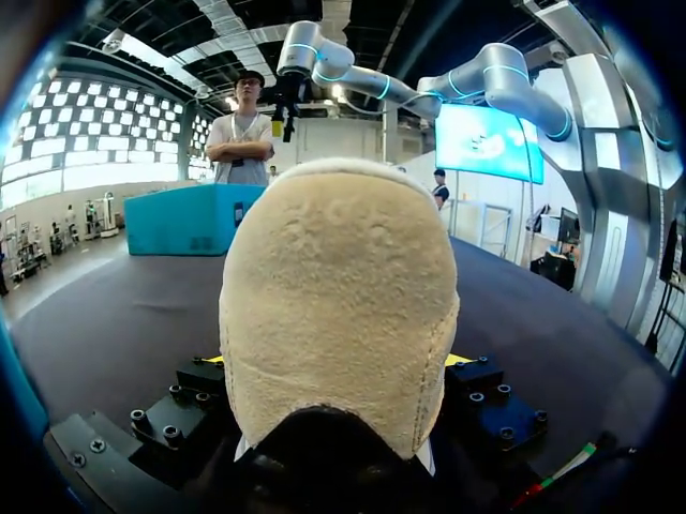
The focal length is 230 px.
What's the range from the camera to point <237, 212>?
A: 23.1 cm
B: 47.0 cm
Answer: B
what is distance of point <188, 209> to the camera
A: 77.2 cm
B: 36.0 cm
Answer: B
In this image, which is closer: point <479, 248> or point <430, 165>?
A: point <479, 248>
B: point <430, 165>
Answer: A
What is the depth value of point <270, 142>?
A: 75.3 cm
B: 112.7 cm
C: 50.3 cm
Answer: B
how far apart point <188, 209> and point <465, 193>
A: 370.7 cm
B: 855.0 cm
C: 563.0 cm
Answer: A
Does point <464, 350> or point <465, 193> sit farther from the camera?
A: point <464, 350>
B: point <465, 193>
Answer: B
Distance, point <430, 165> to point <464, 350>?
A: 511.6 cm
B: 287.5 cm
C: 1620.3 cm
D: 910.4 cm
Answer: A
